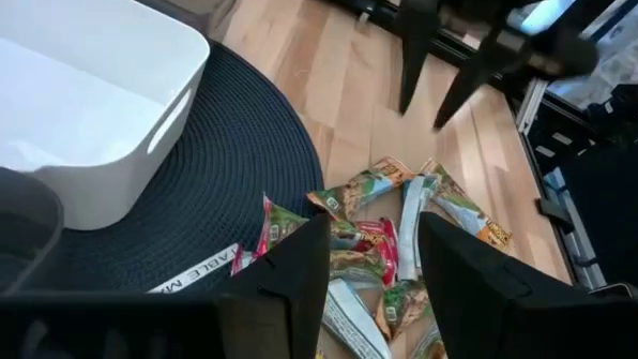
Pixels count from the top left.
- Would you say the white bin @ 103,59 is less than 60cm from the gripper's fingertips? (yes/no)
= Yes
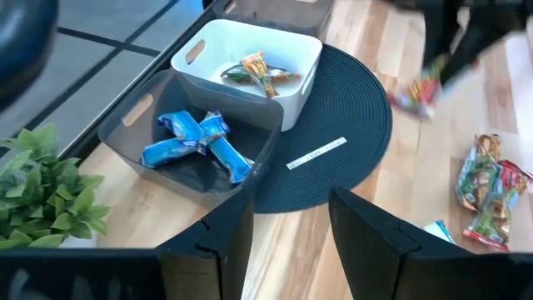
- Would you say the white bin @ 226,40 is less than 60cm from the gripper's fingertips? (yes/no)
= Yes
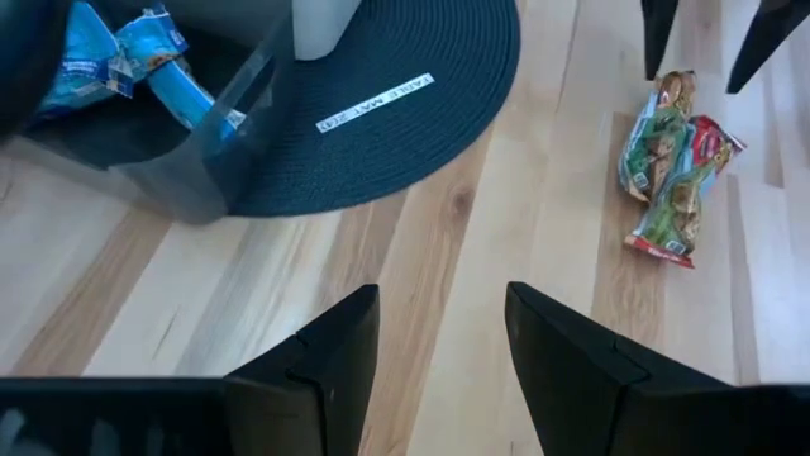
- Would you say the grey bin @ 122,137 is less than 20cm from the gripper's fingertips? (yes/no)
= No
